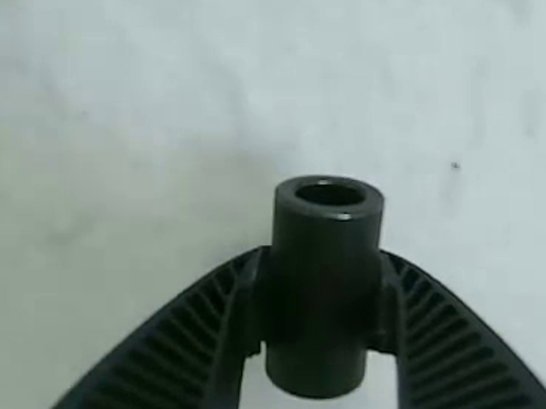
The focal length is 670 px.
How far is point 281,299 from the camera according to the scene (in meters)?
0.118

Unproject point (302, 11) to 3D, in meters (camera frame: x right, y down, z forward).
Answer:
(0.006, -0.041, 0.139)

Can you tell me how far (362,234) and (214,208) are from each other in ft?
0.140

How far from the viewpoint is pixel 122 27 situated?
0.141 m

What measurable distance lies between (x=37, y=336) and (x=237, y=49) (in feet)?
0.243

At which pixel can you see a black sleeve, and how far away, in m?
(325, 281), 0.114 m

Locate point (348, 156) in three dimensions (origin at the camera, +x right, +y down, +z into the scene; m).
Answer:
(0.016, -0.010, 0.142)

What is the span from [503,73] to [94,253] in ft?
0.312

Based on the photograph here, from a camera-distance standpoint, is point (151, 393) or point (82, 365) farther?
point (82, 365)

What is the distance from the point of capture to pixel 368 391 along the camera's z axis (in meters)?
0.148

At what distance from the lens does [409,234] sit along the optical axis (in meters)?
0.143

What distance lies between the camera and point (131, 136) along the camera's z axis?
5.67 inches

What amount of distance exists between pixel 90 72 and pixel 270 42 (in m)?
0.038

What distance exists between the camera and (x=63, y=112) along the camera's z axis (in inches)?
5.66

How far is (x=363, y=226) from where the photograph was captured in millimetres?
112

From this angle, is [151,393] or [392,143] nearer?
[151,393]

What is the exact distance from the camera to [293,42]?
0.140 m
